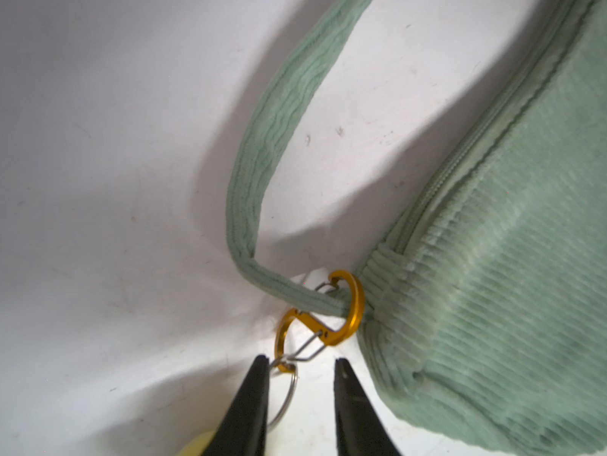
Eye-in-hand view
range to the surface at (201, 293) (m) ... 0.117
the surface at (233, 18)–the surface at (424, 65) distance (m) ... 0.075
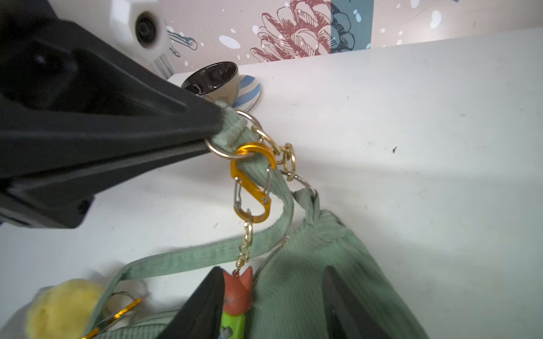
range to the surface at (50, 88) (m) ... 0.072
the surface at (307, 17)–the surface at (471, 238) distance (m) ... 0.488
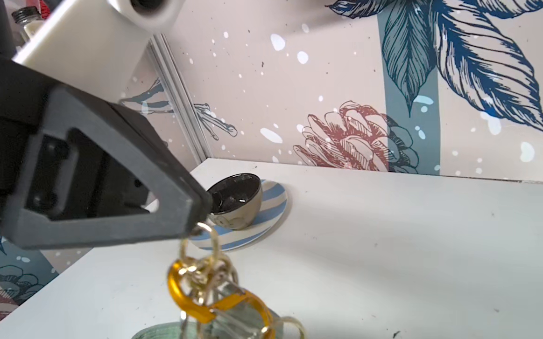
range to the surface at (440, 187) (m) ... 0.498
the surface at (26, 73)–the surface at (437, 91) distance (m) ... 0.543
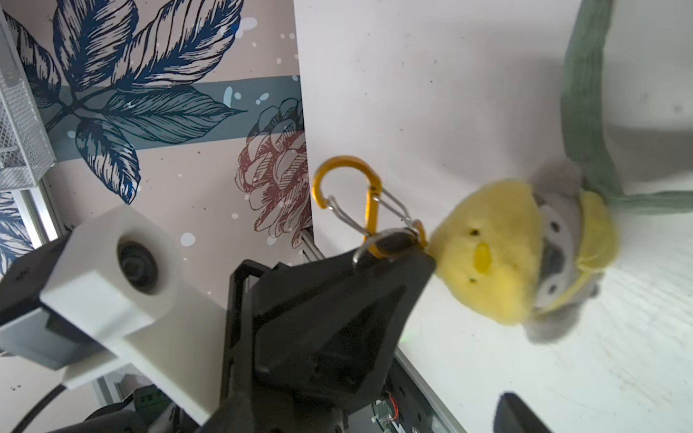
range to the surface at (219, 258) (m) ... 0.666
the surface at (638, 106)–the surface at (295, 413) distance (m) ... 0.196
